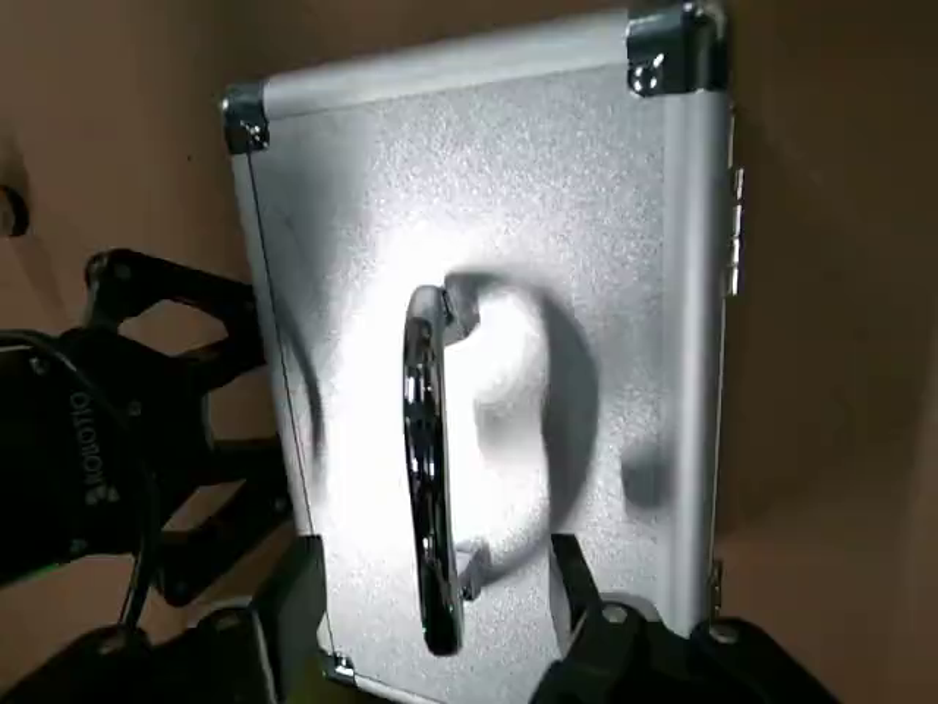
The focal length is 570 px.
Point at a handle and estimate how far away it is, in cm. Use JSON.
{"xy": [425, 470], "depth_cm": 14.5}
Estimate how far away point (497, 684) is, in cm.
21.2
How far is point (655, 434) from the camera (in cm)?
16.3
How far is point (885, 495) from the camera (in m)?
0.282
